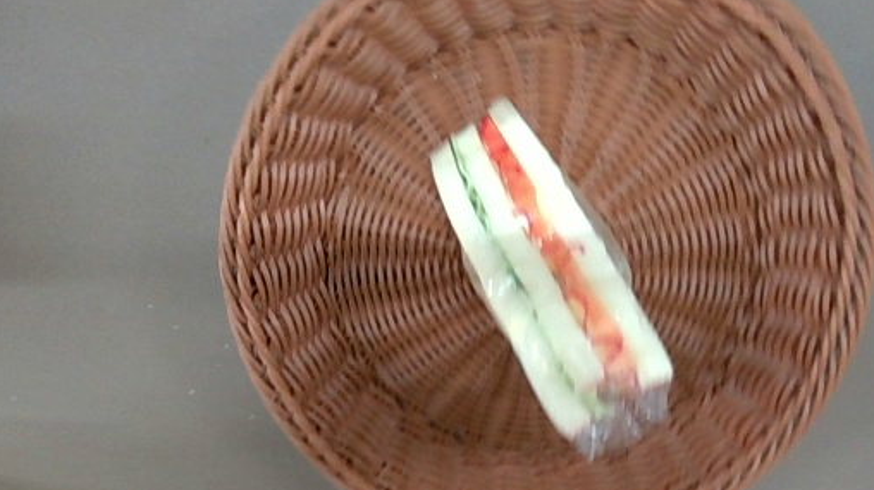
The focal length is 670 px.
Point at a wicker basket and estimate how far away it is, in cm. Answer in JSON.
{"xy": [334, 360], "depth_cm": 34.6}
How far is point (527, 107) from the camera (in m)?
0.320
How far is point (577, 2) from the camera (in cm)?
29.0
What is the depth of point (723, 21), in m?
0.273
